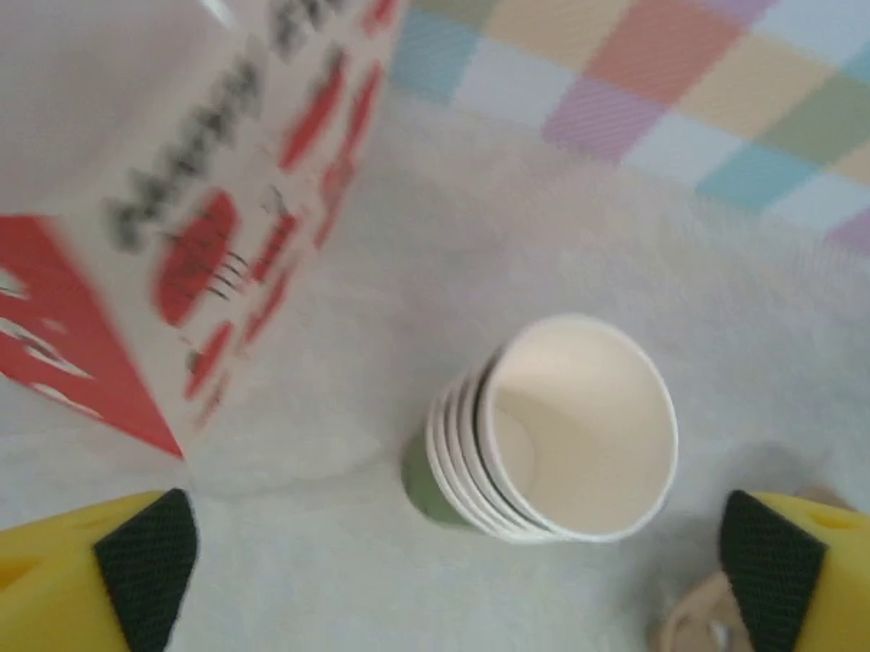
**Up or down, in the image from the gripper's camera, to point the fingers at the bag at pixel 217,176? Reply in plain English.**
Up, toward the bag at pixel 217,176.

**What's the sideways correction so the jaws line up with the bag at pixel 217,176? Reply in plain English.**
Looks like 67 millimeters to the left.

**How far is the bag at pixel 217,176 beyond where the jaws currently end, along the gripper axis? Reply in plain English.**
90 millimeters forward.

